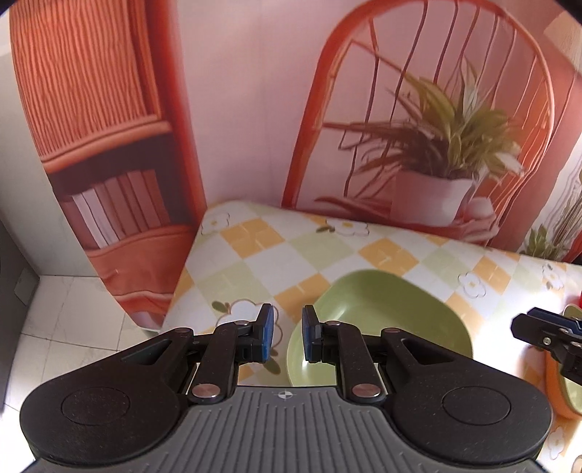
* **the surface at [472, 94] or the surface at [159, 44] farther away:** the surface at [472, 94]
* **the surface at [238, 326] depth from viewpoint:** 4.0 in
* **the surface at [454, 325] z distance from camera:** 8.3 in
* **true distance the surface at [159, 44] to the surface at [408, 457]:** 13.0 in
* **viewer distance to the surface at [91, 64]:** 7.3 in
